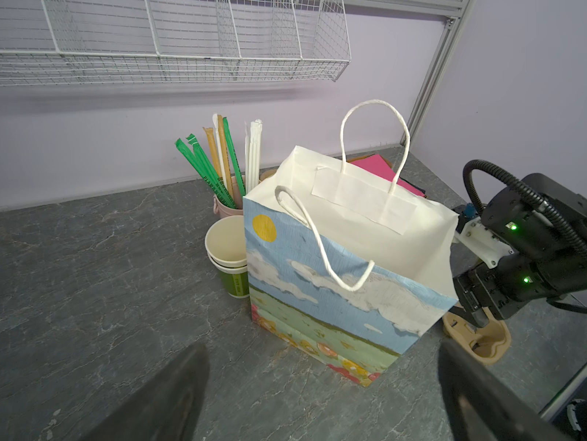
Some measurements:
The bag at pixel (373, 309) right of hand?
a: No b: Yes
b
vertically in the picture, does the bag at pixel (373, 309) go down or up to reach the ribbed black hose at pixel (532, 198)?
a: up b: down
a
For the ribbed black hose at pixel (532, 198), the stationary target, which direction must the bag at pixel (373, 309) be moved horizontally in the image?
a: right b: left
a
